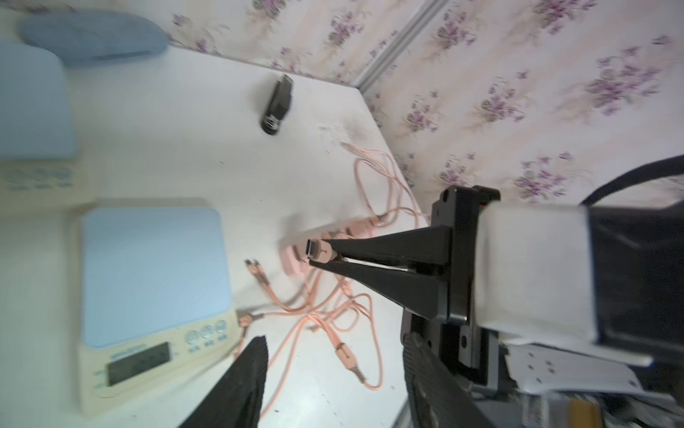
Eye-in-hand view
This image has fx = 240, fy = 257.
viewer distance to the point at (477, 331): 12.4 cm
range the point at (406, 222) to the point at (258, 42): 54.8 cm
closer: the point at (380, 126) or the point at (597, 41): The point at (597, 41)
